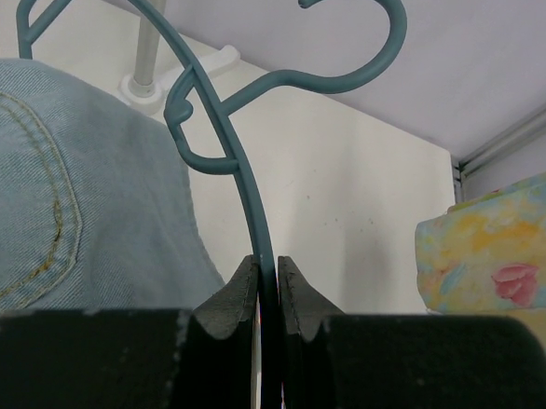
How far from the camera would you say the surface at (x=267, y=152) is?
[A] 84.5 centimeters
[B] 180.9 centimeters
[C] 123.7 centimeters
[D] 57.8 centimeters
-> [D]
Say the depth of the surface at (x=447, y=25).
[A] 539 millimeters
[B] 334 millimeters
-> [A]
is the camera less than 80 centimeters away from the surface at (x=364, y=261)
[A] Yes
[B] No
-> [A]
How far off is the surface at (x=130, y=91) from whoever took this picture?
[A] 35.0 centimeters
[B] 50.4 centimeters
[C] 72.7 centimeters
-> [B]
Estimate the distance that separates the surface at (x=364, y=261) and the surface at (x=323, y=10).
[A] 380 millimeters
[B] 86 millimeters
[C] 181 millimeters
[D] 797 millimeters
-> [A]
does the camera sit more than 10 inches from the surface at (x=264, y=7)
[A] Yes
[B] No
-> [A]
